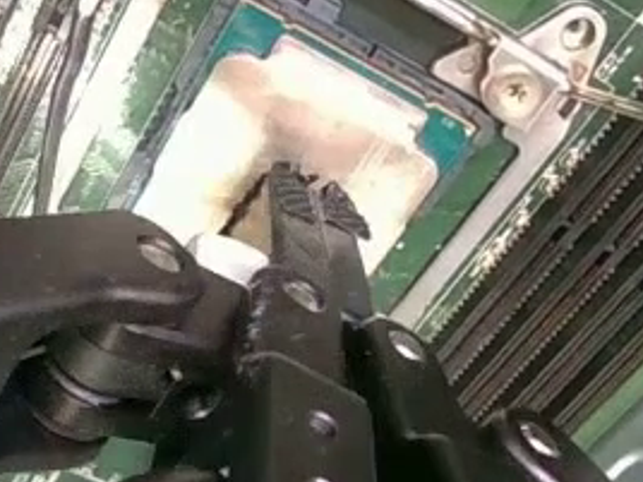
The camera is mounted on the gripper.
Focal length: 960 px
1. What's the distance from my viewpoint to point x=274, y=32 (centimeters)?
15 cm
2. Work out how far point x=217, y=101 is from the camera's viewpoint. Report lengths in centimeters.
16 cm
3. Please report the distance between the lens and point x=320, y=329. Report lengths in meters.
0.12 m
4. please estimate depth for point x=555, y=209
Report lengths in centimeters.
18 cm
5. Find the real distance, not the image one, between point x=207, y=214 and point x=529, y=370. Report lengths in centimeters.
7 cm
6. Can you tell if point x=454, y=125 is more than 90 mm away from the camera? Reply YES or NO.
YES
